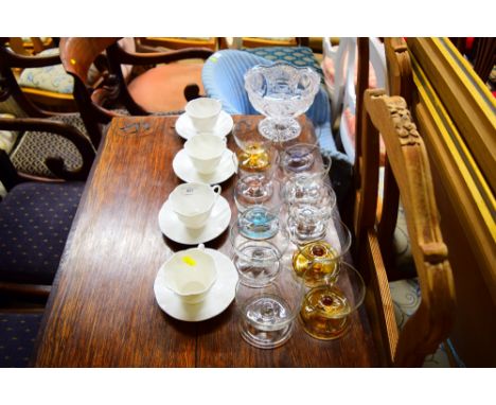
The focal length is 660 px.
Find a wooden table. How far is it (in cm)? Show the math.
Location: (133, 263)
Edge pixels: (78, 209), (371, 365)
Apparent size = sqrt((371 - 78)**2 + (365 - 209)**2) = 332 px
Actual size ~ 59.0 cm
Depth = focal length * actual size / apparent size = 660 * 59.0 / 332 = 117.3 cm
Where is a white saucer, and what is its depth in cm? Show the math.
Location: (211, 299)
Edge pixels: (162, 309), (236, 278)
Apparent size = sqrt((236 - 162)**2 + (309 - 278)**2) = 80 px
Actual size ~ 13.9 cm
Depth = focal length * actual size / apparent size = 660 * 13.9 / 80 = 114.7 cm
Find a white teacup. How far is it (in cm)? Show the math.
Location: (191, 274)
Edge pixels: (182, 300), (199, 245)
Apparent size = sqrt((199 - 182)**2 + (300 - 245)**2) = 58 px
Actual size ~ 10.2 cm
Depth = focal length * actual size / apparent size = 660 * 10.2 / 58 = 116.1 cm
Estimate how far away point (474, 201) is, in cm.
107.8
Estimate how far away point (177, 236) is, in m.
1.256
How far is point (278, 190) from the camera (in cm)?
136.0
